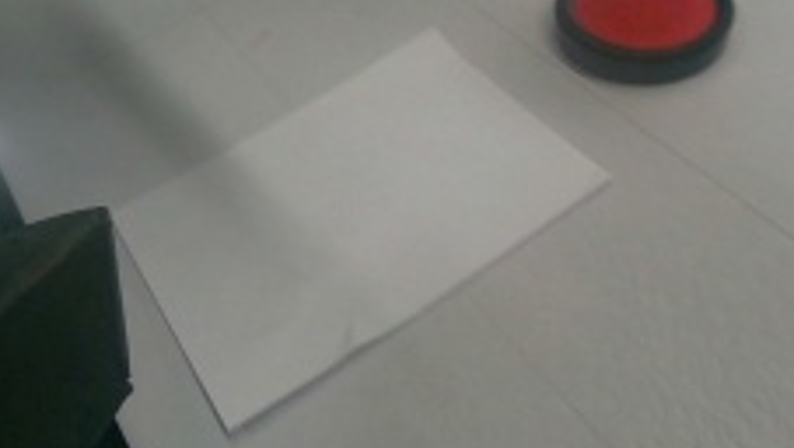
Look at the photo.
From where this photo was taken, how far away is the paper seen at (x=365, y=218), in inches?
The paper seen at (x=365, y=218) is at a depth of 10.4 in.
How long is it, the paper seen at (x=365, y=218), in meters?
The span of the paper seen at (x=365, y=218) along its longest direction is 0.147 m.
